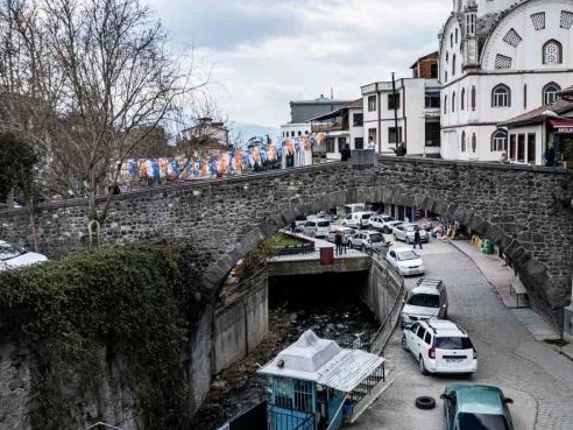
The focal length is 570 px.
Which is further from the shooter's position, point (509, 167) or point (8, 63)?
point (8, 63)

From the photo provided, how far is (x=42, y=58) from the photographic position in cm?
2428

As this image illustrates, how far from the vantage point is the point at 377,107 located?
53434mm

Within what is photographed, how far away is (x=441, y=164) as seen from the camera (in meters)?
20.5

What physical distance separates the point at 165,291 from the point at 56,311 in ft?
14.9

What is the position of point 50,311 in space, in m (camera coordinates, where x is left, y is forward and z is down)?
(5.37, 13.50, 2.21)

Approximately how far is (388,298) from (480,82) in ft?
61.1

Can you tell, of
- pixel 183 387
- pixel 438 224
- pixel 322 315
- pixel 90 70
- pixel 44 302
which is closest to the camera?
pixel 44 302

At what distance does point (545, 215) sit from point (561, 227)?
0.77 m

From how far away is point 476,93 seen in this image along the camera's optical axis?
39.6m

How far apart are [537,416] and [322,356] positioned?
5735 mm

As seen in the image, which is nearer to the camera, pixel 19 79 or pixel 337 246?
pixel 19 79

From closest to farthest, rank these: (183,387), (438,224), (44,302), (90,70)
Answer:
1. (44,302)
2. (183,387)
3. (90,70)
4. (438,224)

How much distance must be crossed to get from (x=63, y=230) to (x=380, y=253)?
20.7 m

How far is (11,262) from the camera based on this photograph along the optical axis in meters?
16.4

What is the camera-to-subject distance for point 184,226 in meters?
20.3

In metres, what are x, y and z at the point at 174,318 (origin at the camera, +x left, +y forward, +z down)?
(3.45, 17.97, 3.21)

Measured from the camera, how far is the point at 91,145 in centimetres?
2305

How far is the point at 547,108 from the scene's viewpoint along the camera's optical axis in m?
26.0

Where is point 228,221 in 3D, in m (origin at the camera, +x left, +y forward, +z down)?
(2.02, 20.37, 0.24)

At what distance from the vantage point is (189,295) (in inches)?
794

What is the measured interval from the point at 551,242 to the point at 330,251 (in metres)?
16.9

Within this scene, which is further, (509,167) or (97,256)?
(509,167)
